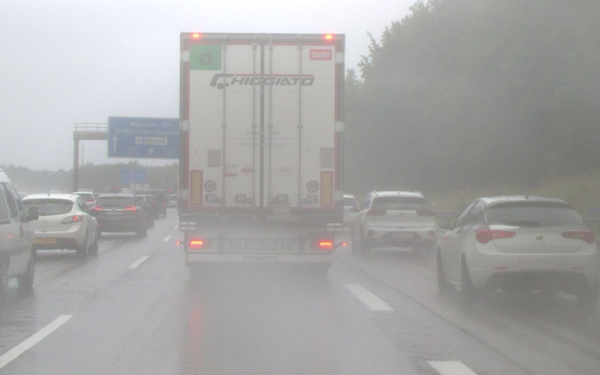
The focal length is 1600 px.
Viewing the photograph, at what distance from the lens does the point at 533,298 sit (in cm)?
2000

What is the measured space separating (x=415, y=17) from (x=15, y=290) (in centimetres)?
776

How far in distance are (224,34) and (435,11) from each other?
3.29 metres

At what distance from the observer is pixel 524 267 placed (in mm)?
19992

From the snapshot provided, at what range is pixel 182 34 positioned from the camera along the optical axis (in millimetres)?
24847

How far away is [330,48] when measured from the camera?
25048 millimetres

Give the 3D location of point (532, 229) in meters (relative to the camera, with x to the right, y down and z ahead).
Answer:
(2.91, 0.52, 20.02)

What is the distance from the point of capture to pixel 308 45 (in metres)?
25.0

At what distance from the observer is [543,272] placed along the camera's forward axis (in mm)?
19691

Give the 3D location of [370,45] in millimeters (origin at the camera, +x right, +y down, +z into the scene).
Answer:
(1099, -2198, 25020)

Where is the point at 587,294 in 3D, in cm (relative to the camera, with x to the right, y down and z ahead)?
(356, 132, 1990)

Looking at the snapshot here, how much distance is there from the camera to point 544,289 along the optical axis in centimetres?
1989

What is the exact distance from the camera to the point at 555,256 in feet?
65.5

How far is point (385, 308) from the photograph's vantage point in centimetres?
2065
